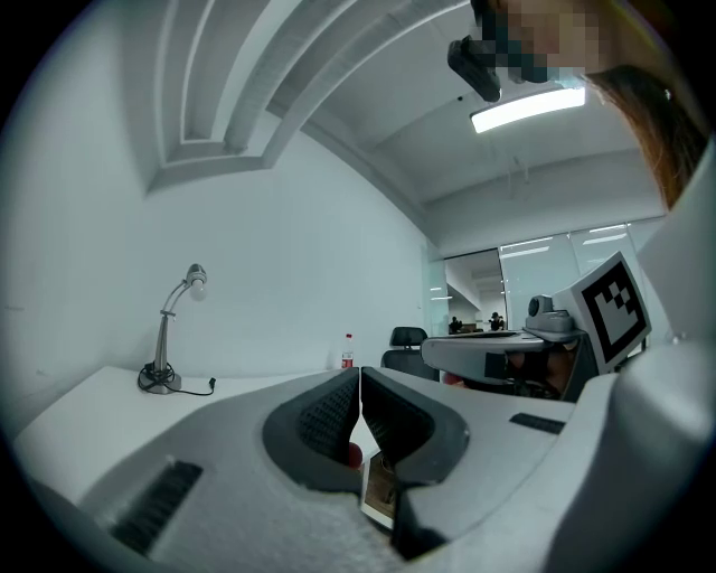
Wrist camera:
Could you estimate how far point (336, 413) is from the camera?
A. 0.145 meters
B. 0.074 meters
B.

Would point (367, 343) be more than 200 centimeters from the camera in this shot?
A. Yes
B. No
B.

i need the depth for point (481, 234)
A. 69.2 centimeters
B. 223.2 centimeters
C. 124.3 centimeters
B.

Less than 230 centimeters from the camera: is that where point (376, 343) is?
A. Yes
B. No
A.

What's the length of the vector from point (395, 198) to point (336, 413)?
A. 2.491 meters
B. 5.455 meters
A.

